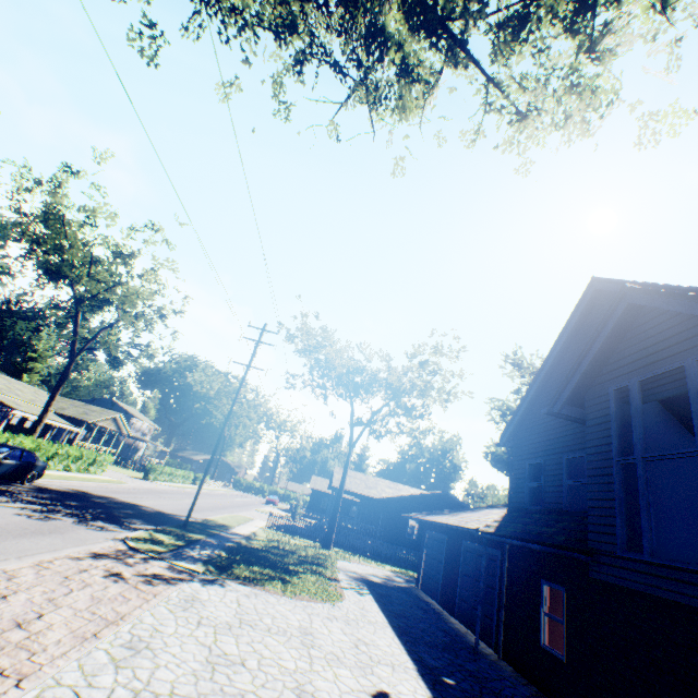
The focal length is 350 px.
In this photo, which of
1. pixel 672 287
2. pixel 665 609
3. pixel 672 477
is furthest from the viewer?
pixel 672 477

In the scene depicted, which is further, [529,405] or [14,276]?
[14,276]

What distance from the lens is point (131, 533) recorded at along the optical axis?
43.4 ft

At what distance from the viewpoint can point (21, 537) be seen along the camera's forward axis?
9.77 meters

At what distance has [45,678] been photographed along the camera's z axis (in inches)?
183

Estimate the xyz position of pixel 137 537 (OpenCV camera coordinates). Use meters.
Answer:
(-7.88, 7.02, 13.02)

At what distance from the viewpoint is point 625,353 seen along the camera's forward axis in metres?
7.94

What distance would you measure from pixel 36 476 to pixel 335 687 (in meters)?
19.5

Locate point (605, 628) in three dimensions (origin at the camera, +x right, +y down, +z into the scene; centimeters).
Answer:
(577, 629, 784)

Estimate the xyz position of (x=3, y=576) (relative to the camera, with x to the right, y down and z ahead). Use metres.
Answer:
(-7.00, 4.61, 7.08)

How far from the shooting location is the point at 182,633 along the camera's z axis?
6.95 m

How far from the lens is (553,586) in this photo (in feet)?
31.9

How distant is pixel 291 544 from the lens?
21.7 m

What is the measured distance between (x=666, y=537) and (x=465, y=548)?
735 cm

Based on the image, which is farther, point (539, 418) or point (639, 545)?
point (539, 418)

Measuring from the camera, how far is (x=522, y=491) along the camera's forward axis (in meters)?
12.4

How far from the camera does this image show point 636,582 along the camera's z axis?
6250mm

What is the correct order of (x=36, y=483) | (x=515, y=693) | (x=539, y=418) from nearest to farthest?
(x=515, y=693) < (x=539, y=418) < (x=36, y=483)

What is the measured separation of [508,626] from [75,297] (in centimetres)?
3750

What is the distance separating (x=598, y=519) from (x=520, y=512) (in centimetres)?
478

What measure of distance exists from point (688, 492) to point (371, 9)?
63.0 ft

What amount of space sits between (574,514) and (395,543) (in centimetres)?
2575

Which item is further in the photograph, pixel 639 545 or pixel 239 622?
pixel 239 622
